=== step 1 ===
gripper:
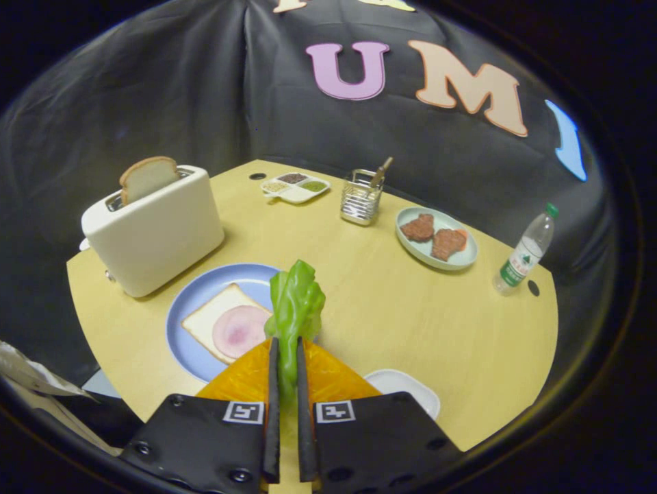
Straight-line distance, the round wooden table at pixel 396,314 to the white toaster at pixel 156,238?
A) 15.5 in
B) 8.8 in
A)

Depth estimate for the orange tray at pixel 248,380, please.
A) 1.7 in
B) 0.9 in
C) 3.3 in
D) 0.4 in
C)

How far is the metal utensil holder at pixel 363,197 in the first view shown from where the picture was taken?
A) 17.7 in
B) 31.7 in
A)

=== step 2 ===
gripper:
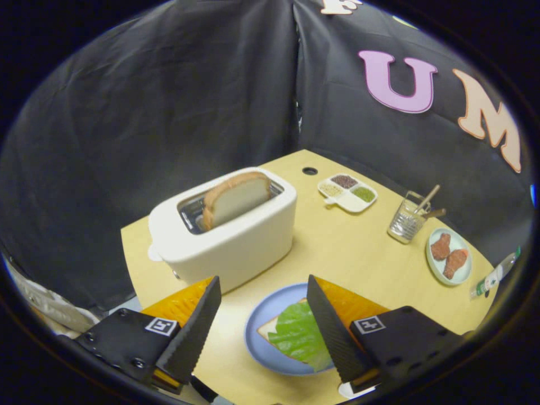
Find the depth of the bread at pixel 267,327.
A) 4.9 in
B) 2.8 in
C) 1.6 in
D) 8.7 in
D)

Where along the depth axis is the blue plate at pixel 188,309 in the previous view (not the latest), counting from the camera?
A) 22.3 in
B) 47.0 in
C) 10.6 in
C)

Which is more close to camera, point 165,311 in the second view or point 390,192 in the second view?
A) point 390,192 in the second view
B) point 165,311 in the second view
B)

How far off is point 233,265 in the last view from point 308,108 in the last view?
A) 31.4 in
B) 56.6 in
A)

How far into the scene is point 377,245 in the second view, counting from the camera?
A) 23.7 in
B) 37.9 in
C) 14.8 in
C)

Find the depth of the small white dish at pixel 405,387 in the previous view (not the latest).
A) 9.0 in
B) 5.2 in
A)

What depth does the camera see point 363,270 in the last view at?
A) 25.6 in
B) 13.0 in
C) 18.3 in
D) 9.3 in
B)

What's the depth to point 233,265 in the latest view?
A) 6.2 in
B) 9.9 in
B)

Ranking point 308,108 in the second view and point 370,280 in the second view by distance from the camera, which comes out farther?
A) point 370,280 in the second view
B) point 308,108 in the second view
B)

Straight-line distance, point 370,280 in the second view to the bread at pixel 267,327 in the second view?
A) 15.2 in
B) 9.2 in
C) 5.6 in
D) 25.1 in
B)

